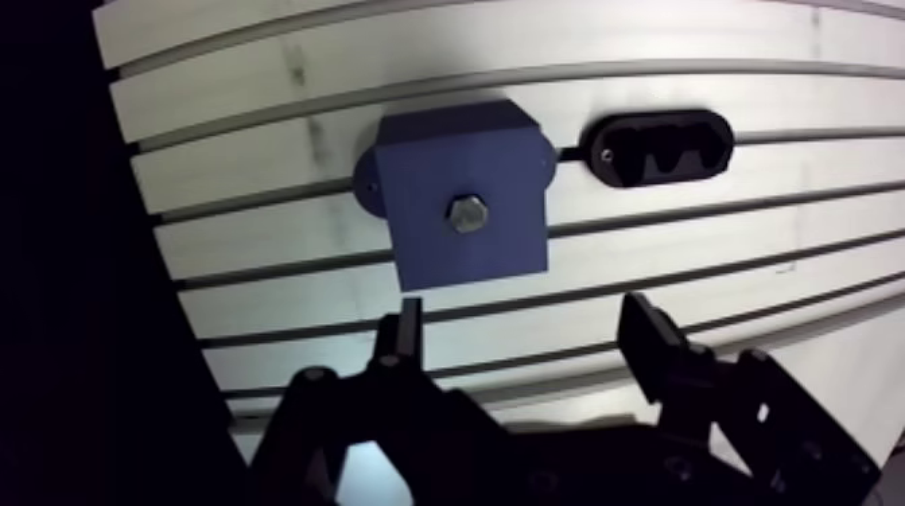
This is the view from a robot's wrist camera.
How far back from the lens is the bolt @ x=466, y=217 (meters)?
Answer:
0.237 m
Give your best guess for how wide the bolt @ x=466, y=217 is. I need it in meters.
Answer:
0.019 m
